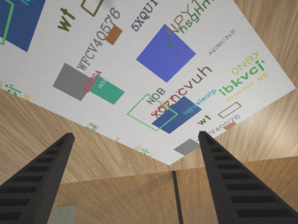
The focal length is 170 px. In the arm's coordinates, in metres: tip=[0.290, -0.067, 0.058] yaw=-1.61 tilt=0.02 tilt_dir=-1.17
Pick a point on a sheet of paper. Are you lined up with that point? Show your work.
Sheet of paper: at (140, 67)
Going straight down, the gripper lands at: (138, 81)
Gap right in the picture ≈ 0.002 m
Gap up in the picture ≈ 0.016 m
Picture right, in the arm's axes = (cos(yaw), sin(yaw)) = (cos(-1.61), sin(-1.61)) = (-0.039, -0.999)
Picture up, in the arm's axes = (-sin(yaw), cos(yaw)) = (0.999, -0.039)
Move = gap right · picture right + gap up · picture up = 0.002 · (-0.039, -0.999) + 0.016 · (0.999, -0.039) = (0.016, -0.003) m
Goal = tip + move = (0.290, -0.067) + (0.016, -0.003) = (0.306, -0.070) m
Distance to move = √(0.016² + (-0.003)²) = 0.016 m
Lined up (within 0.02 m)? 0.016 < 0.02, so yes
